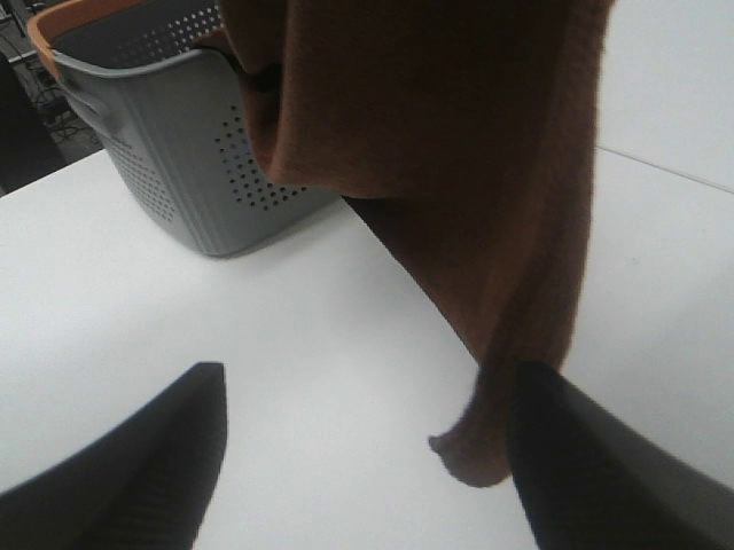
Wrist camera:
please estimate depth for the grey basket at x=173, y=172 41.6 centimeters.
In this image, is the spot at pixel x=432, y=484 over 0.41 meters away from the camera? No.
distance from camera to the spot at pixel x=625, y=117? 50.6 centimeters.
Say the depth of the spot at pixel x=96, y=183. 55.6 centimeters.
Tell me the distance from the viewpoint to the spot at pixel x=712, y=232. 40.7 centimeters.
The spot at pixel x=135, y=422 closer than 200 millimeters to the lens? Yes.
